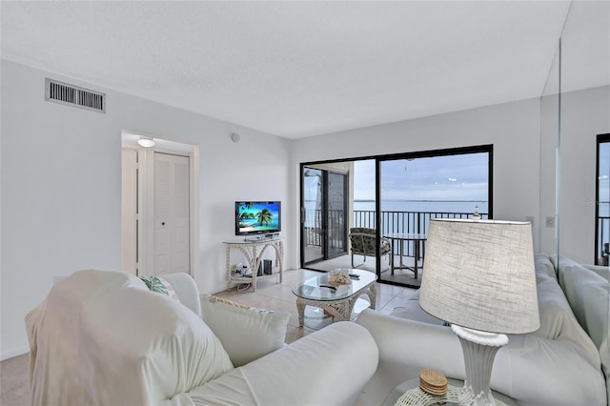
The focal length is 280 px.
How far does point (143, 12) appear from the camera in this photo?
1.75 metres

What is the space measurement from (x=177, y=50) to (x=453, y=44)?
2088 millimetres

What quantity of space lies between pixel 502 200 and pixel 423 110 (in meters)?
1.48

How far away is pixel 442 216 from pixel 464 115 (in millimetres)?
1787

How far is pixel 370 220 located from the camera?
6102mm

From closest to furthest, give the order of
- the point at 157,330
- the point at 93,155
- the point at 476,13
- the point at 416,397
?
the point at 157,330 → the point at 416,397 → the point at 476,13 → the point at 93,155

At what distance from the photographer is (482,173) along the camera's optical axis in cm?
366

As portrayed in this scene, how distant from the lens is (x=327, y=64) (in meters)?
2.39

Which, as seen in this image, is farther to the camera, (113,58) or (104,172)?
(104,172)

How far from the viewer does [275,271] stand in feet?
15.9

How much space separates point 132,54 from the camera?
224 cm

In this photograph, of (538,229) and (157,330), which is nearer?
(157,330)

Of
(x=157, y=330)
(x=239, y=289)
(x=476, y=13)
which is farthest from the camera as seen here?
(x=239, y=289)

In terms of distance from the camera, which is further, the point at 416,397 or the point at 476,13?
the point at 476,13

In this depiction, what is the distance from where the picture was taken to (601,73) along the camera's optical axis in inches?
46.3

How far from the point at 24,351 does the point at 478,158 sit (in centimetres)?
518

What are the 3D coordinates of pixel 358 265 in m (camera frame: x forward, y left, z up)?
(5.36, -1.03, -1.19)

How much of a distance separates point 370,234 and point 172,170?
331cm

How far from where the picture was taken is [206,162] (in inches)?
151

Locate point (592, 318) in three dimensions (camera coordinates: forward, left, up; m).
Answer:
(1.19, -1.21, -0.49)

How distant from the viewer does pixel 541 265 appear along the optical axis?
6.83ft

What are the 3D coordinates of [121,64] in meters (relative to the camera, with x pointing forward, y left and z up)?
(2.39, 1.56, 1.18)

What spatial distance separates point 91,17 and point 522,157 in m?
4.25
